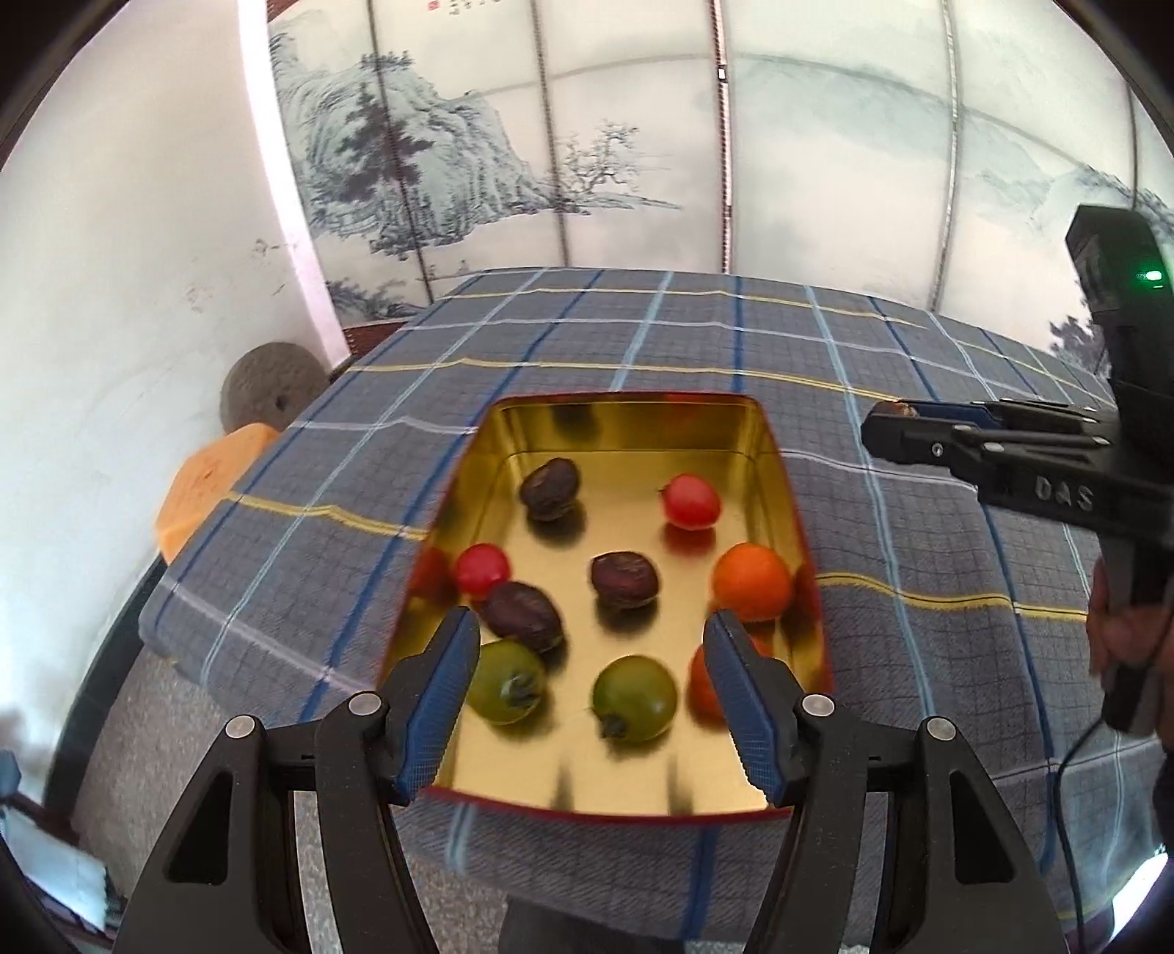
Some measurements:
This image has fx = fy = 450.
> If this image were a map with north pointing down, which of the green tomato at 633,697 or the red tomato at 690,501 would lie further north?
the green tomato
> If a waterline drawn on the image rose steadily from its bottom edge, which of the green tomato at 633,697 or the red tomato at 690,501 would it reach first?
the green tomato
